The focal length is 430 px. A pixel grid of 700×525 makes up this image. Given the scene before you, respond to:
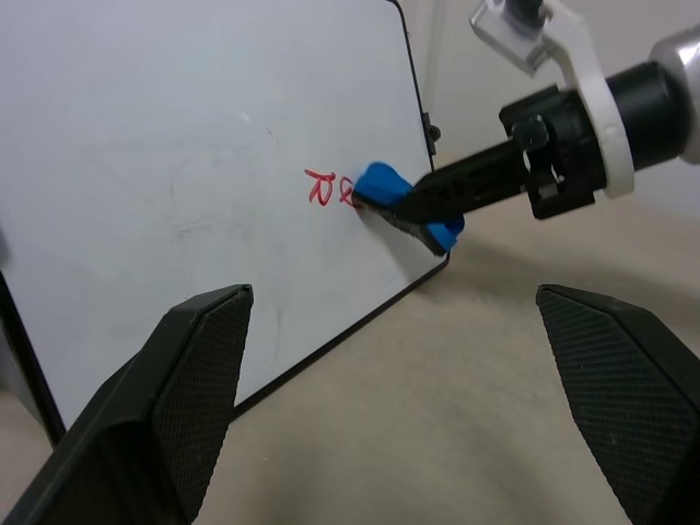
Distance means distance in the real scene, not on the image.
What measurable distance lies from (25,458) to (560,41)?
28.3 centimetres

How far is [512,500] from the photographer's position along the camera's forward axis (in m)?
0.17

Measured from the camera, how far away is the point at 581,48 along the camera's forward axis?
0.622 ft

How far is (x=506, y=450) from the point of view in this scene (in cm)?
18.8

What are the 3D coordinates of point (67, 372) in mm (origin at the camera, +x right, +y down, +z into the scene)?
(-91, 35, 137)

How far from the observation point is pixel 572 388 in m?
0.09

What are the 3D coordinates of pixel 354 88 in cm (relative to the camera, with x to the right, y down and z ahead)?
(0.3, -10.9, 26.7)

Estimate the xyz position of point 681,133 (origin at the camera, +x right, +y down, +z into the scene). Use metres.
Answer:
(0.149, -0.059, 0.192)

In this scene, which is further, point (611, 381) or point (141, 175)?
point (141, 175)

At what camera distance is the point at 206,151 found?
0.18 meters

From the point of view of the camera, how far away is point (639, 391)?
68 millimetres

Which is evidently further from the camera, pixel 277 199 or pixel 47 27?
pixel 277 199

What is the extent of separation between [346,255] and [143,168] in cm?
12.2

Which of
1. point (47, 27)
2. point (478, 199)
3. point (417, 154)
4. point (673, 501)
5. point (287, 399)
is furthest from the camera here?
point (417, 154)

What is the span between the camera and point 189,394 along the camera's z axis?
2.73 inches

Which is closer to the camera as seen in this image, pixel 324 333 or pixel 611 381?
pixel 611 381

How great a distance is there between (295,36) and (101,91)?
0.12m

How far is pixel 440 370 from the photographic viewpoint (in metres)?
0.23

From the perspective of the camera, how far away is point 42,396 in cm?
13.2

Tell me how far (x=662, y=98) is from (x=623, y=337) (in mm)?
169

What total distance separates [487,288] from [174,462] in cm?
28.8

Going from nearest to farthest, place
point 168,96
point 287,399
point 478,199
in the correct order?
point 168,96
point 287,399
point 478,199

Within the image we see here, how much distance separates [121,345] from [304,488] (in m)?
0.09
